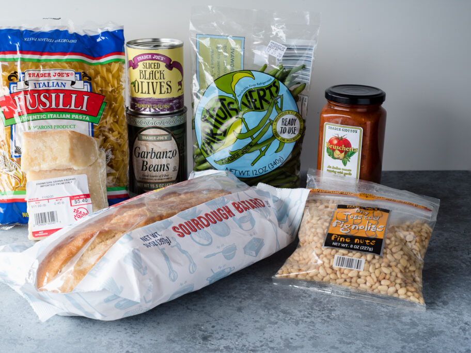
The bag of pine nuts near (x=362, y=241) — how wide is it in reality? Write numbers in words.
thirteen centimetres
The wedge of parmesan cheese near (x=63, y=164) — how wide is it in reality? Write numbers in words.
nine centimetres
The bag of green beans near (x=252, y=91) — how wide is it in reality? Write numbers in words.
fifteen centimetres
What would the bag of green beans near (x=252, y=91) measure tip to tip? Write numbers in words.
twenty-two centimetres
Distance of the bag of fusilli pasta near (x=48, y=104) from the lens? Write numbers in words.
ninety-six centimetres
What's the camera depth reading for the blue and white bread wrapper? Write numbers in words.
seventy-eight centimetres
